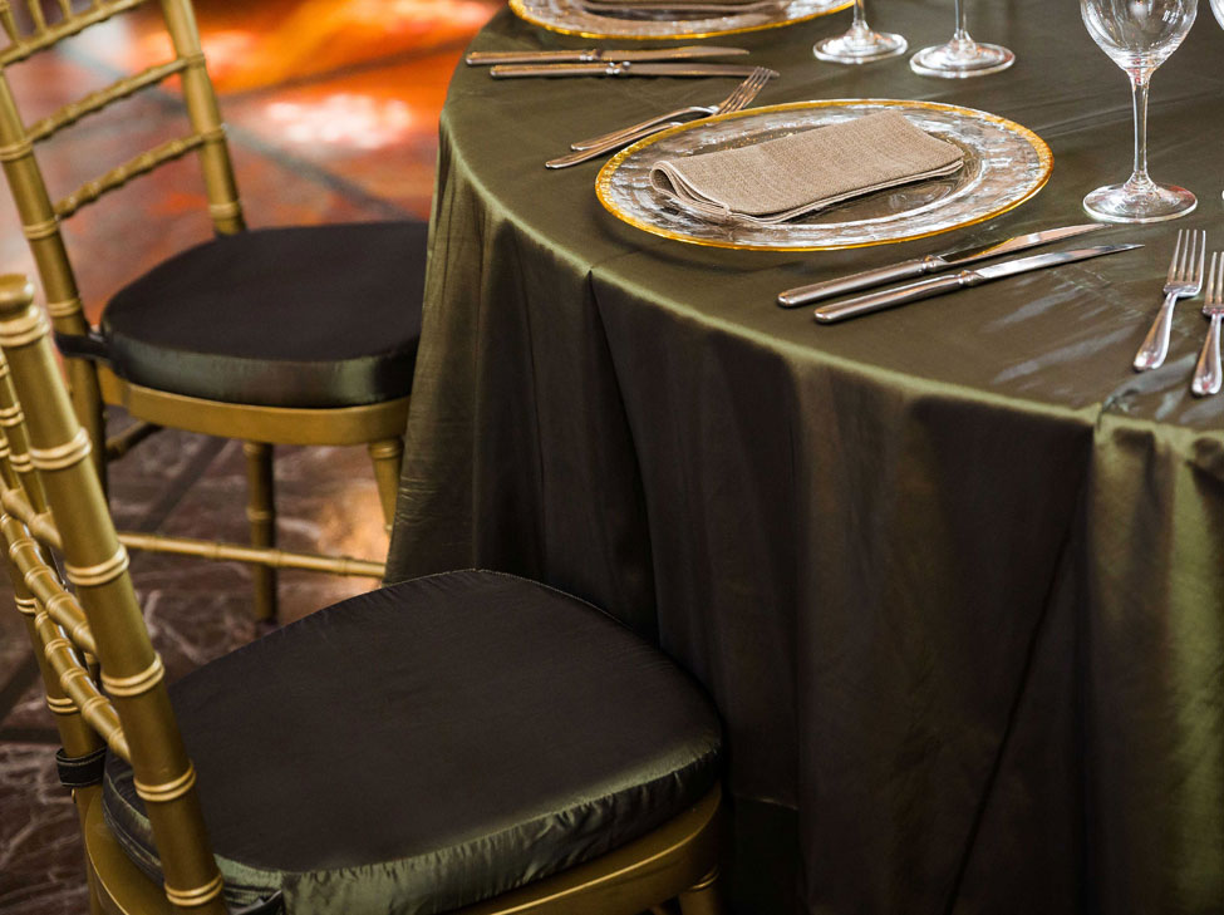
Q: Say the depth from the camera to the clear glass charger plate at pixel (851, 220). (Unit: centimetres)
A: 146.5 cm
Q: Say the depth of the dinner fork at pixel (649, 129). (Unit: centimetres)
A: 166.9 cm
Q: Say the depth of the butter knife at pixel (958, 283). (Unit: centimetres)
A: 136.4 cm
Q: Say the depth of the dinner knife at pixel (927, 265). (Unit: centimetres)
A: 138.3 cm
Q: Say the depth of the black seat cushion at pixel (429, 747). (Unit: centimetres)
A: 145.8 cm
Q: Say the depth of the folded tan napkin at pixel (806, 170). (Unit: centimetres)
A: 149.9 cm
